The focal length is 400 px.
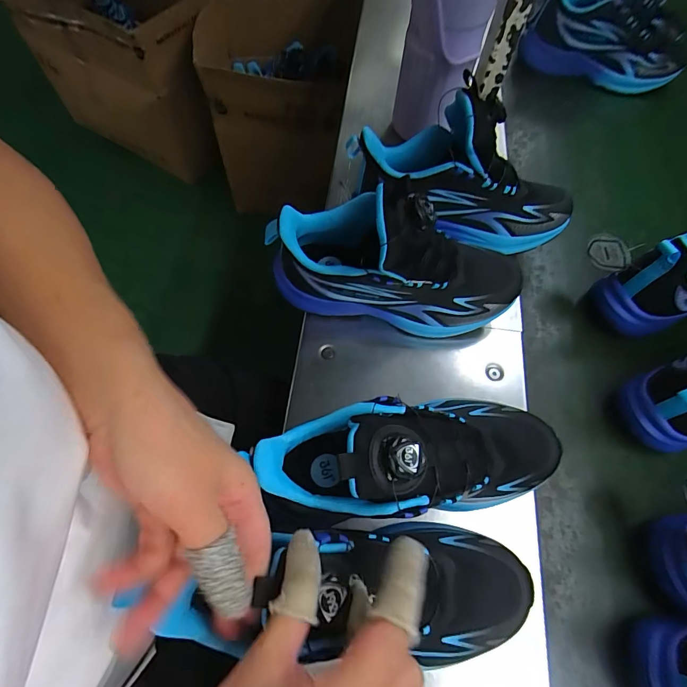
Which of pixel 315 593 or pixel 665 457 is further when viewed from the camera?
pixel 665 457

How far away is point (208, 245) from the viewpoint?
3.873 feet

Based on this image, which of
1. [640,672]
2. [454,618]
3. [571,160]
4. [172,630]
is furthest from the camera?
[571,160]

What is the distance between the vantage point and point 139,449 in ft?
0.586

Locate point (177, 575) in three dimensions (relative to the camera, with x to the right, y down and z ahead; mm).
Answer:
(-88, 122, 209)

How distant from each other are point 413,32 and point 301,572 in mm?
555

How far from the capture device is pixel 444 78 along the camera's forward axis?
18.20 inches

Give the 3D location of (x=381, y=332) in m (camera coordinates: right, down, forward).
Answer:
(0.043, -0.012, 0.445)

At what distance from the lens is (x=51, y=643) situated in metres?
0.193

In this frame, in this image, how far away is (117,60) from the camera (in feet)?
3.477

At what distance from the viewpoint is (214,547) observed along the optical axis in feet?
0.609

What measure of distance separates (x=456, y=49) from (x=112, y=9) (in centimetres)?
140.9

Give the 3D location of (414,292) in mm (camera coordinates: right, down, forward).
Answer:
(66, -48, 370)

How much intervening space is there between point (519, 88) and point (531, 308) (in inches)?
17.73

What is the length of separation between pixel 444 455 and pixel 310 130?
100.4 cm

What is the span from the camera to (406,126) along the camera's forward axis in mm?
571

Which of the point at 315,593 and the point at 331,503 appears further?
the point at 331,503

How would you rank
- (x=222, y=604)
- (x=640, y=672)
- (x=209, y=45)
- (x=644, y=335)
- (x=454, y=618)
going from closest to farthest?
(x=222, y=604) → (x=454, y=618) → (x=640, y=672) → (x=644, y=335) → (x=209, y=45)

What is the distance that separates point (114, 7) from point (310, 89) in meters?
0.874

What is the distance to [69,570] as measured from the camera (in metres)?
0.206

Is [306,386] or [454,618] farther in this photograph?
[306,386]

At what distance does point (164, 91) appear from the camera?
45.62 inches

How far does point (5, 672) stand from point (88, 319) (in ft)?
0.480
